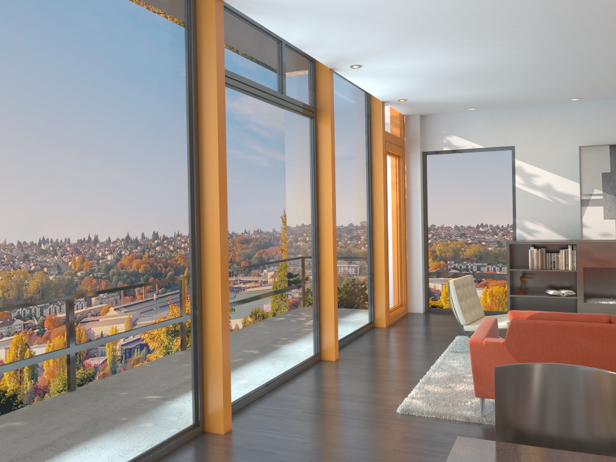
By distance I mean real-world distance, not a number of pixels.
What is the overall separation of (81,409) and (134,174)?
1405 mm

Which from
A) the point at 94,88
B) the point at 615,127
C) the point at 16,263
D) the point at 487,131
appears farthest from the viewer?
the point at 487,131

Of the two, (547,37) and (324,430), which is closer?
(324,430)

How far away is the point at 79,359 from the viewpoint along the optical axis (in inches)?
123

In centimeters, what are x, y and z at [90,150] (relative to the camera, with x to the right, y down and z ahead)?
(-123, -45, 321)

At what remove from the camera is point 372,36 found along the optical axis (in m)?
5.03

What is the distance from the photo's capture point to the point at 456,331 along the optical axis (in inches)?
298

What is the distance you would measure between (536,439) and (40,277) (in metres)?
2.42

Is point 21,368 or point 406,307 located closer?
point 21,368

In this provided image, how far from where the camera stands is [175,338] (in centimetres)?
392

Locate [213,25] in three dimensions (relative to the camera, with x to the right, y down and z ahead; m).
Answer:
(-0.67, -1.47, 4.05)

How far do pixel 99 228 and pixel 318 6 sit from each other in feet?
7.67

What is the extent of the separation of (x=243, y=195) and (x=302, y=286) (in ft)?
4.84

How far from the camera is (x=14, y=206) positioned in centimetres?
277

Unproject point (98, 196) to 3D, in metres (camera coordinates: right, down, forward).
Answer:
(-1.20, -0.20, 3.27)

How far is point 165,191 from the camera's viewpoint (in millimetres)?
3823

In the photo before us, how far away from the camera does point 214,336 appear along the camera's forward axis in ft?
13.5

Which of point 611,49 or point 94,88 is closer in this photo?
point 94,88

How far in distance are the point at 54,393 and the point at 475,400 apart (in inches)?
126

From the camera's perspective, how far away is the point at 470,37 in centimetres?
509

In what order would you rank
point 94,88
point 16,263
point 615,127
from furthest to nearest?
point 615,127
point 94,88
point 16,263

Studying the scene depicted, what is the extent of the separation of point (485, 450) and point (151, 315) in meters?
2.36

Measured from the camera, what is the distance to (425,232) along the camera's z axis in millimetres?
9149
